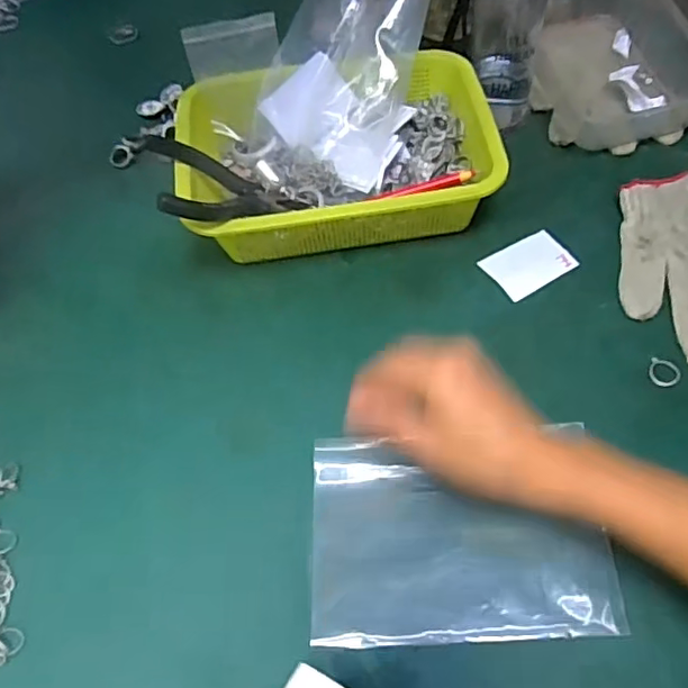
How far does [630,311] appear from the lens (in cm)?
50.6

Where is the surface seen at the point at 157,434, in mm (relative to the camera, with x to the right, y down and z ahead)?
(-142, 71, 489)

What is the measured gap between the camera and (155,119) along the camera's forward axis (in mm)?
715

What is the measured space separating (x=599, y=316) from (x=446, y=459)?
255 mm

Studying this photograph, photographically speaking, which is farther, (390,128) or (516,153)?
(516,153)

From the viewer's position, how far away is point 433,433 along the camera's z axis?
332 mm

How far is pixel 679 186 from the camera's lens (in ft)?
1.874

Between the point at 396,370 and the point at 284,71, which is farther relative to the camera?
the point at 284,71

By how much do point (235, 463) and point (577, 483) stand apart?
25.5 cm

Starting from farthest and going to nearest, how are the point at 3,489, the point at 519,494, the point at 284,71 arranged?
1. the point at 284,71
2. the point at 3,489
3. the point at 519,494

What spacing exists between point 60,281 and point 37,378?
0.108m

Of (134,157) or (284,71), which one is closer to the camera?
(284,71)

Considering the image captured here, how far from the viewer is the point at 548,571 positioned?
0.394 m

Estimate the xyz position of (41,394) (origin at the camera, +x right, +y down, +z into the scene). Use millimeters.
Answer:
(-240, 42, 518)

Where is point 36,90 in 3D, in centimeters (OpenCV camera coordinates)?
(-33.6, -27.6, 75.3)

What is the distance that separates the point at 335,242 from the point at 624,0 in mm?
432

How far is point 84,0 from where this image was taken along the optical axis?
839mm

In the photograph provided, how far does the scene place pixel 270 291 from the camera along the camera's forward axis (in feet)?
1.797

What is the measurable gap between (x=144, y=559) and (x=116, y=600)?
32mm

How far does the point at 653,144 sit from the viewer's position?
24.84 inches

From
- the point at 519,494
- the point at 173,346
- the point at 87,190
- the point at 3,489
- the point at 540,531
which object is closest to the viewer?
the point at 519,494

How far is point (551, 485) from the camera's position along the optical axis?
31.4 centimetres

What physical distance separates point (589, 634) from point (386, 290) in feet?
0.994
